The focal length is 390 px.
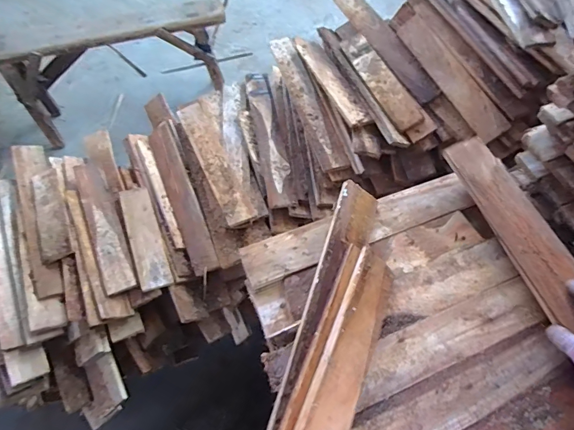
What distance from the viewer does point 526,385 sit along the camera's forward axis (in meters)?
0.491

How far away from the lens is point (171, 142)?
1200mm

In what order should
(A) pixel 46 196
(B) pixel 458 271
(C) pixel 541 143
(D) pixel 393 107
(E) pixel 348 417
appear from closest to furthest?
(E) pixel 348 417, (B) pixel 458 271, (C) pixel 541 143, (D) pixel 393 107, (A) pixel 46 196

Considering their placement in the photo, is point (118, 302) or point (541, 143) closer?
point (541, 143)

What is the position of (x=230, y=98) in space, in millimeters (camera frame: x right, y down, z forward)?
(-170, -361, 1241)

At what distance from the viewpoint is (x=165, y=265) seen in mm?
1029

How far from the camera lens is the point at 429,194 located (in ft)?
2.178

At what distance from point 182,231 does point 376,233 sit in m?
0.608

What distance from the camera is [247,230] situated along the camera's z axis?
1.017 metres

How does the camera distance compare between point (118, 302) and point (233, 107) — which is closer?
point (118, 302)

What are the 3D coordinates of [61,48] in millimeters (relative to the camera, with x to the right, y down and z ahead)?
(-889, -665, 1674)

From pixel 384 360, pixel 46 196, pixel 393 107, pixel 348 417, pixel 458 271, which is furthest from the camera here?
pixel 46 196

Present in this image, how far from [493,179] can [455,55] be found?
488 millimetres

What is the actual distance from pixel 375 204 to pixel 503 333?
0.273m

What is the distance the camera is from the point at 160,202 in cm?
111.3

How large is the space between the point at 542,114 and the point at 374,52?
22.52 inches

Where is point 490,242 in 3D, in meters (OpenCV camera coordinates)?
(0.333, 0.045, 0.608)

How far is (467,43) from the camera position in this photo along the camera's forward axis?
935 mm

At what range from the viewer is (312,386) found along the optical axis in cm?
43.8

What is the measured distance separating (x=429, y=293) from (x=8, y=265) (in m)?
1.057

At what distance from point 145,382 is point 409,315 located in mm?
1214

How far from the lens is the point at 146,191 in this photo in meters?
1.144

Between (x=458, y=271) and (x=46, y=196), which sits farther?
(x=46, y=196)
